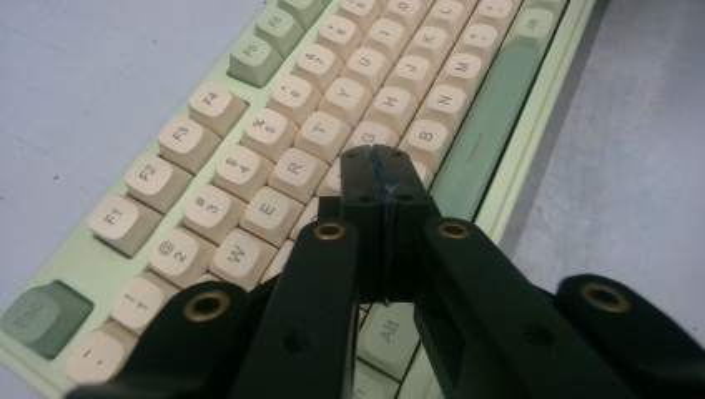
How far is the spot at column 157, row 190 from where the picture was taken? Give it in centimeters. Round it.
13
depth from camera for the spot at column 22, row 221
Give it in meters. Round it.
0.18
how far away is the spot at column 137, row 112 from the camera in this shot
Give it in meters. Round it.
0.20
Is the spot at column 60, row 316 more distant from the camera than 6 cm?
yes
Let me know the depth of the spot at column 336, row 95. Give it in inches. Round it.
6
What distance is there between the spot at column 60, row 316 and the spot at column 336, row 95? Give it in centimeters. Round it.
12
